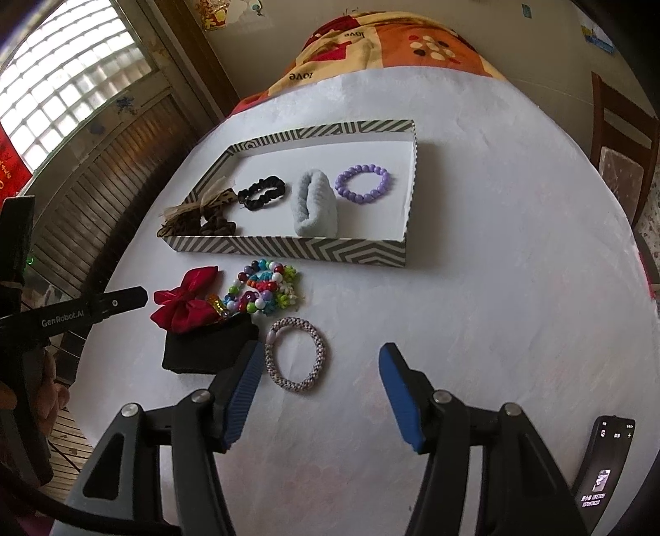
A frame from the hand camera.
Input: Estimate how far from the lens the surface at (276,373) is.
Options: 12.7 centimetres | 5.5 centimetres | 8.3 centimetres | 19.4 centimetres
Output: 19.4 centimetres
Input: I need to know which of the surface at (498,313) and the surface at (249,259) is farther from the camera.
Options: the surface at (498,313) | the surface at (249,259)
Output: the surface at (249,259)
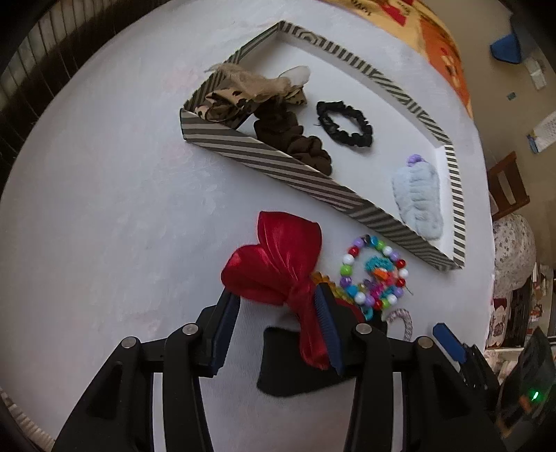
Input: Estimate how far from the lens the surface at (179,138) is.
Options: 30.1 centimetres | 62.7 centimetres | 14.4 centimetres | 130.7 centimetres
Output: 14.4 centimetres
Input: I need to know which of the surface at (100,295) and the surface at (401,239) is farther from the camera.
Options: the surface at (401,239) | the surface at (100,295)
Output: the surface at (401,239)
